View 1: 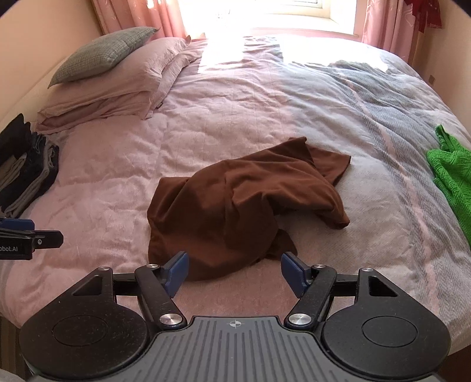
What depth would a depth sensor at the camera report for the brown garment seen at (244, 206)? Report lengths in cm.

roughly 35.6 cm

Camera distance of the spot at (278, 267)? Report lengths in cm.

roughly 37.0 cm

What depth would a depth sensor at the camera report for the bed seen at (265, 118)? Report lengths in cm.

roughly 60.6 cm

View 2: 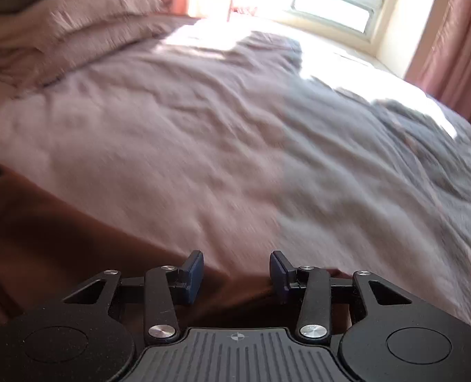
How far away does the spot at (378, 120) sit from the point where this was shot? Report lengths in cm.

roughly 46.9 cm

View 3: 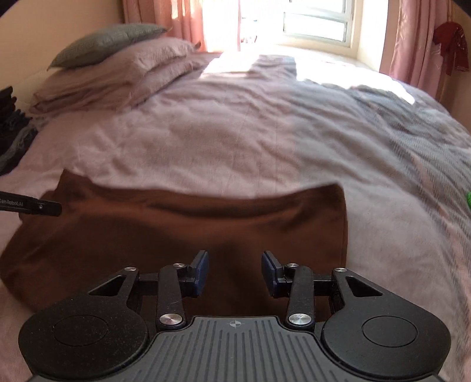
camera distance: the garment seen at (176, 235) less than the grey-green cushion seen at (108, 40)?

yep

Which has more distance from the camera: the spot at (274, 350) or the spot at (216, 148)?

the spot at (216, 148)

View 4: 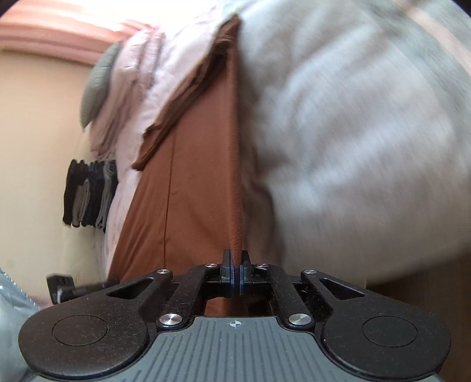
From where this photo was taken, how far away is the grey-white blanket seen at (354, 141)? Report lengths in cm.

roughly 16.4 cm

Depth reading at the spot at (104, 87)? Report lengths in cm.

roughly 81.6 cm

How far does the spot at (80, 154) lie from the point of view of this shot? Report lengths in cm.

roughly 125.0 cm

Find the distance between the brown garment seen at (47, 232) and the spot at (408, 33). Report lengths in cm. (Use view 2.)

roughly 204.9 cm

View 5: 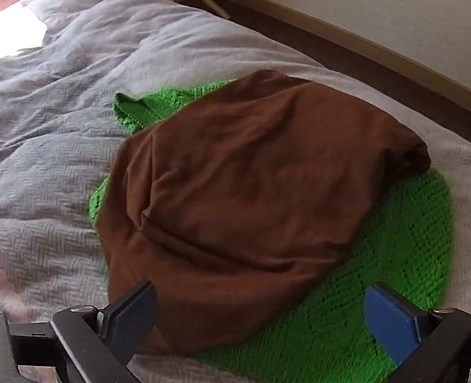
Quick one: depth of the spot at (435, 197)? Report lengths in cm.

roughly 40.3 cm

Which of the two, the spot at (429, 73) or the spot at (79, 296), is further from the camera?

the spot at (429, 73)

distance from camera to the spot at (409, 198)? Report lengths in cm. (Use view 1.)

roughly 40.9 cm

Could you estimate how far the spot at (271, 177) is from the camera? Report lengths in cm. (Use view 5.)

roughly 42.9 cm

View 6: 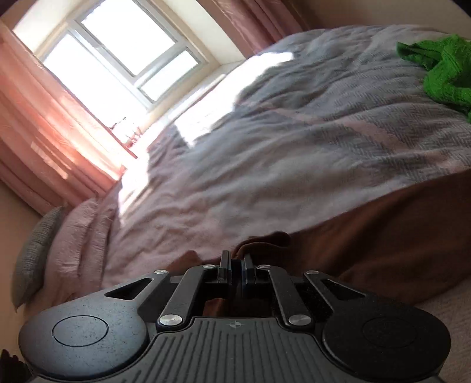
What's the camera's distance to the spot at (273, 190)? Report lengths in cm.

roughly 33.5 cm

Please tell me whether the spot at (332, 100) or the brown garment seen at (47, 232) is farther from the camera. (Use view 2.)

the spot at (332, 100)

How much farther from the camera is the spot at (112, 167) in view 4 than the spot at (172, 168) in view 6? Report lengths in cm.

32.8 cm

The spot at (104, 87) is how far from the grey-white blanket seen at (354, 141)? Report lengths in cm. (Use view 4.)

roughly 110.4 cm

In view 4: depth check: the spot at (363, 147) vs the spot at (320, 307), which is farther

the spot at (363, 147)

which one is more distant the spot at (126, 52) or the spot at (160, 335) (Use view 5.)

the spot at (126, 52)

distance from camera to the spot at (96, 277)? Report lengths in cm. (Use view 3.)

roughly 18.8 cm

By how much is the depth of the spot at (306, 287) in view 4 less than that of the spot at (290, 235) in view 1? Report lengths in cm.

31.1 cm

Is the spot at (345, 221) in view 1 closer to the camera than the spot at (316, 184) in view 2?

nope

